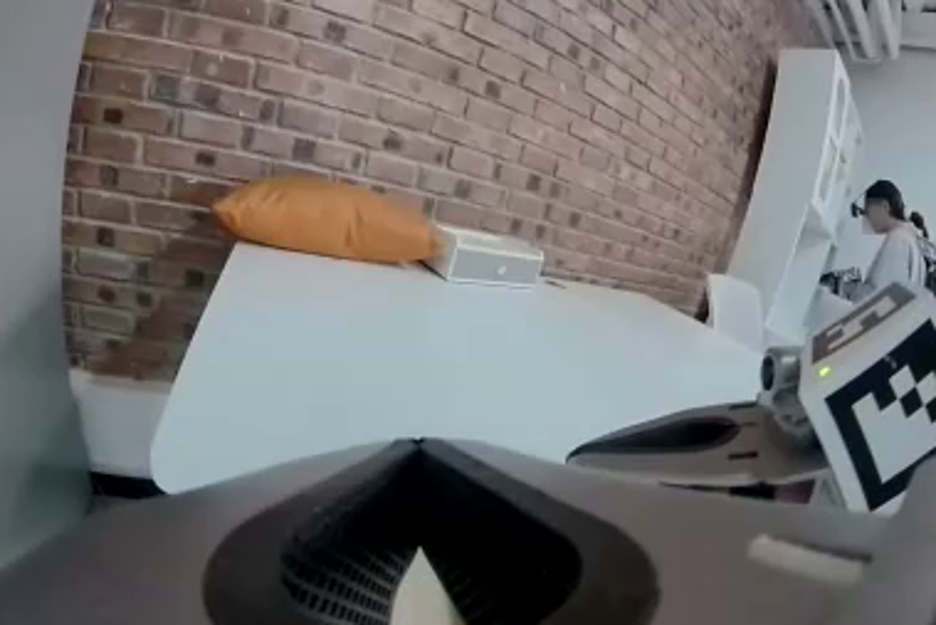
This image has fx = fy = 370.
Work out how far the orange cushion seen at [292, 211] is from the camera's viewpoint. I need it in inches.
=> Approximately 22.2 in
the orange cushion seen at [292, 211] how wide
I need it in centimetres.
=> Approximately 11.4 cm
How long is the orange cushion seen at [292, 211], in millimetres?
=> Approximately 348 mm
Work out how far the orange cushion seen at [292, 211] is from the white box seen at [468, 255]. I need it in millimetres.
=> Approximately 323 mm
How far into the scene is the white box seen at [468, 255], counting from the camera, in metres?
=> Approximately 0.694 m
